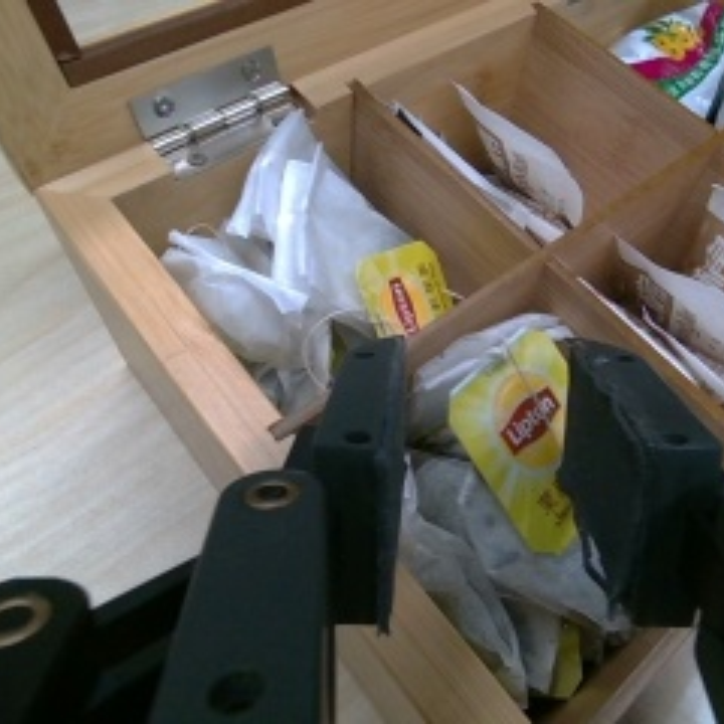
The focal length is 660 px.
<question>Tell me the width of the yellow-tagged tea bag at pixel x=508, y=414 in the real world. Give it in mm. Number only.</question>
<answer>15</answer>
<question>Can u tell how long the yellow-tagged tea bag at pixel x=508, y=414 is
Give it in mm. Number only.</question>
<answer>29</answer>
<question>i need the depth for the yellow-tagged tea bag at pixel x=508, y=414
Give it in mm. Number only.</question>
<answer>107</answer>
